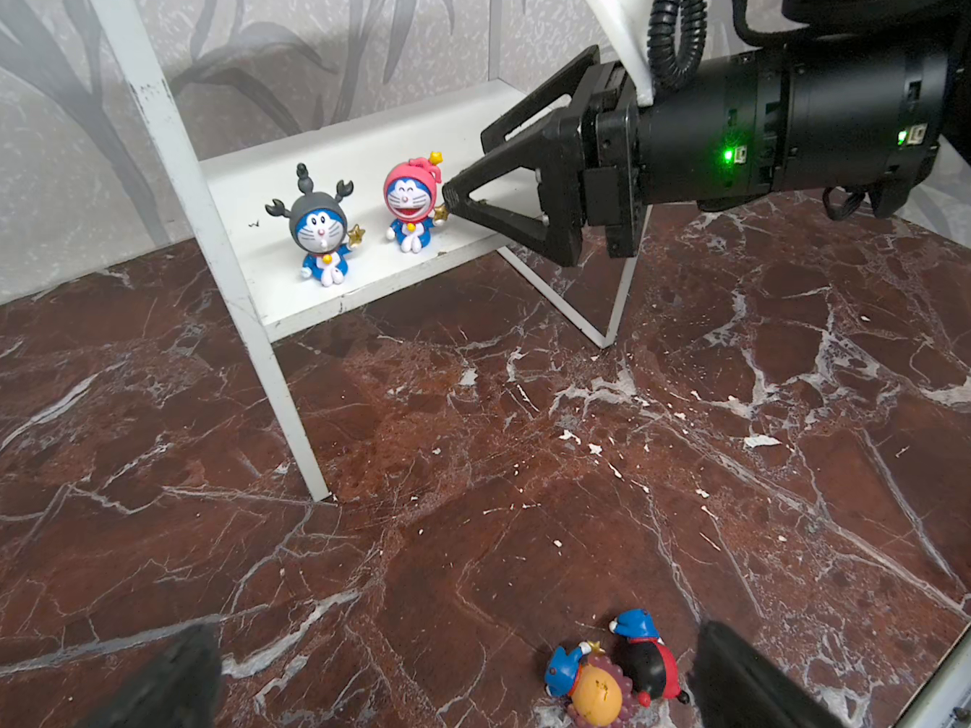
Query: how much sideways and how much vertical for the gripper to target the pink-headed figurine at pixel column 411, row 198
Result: left by 20 mm / up by 49 mm
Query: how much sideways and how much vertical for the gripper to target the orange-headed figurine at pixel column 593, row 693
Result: right by 78 mm / down by 177 mm
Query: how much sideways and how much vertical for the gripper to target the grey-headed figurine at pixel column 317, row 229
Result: left by 66 mm / up by 39 mm
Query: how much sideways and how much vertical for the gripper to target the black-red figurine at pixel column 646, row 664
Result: right by 110 mm / down by 172 mm
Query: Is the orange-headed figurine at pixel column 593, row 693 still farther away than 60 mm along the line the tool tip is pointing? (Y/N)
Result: Y
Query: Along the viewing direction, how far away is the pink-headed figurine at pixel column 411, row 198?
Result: roughly 265 mm
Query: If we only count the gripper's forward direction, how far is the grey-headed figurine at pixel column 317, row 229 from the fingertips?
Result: roughly 189 mm
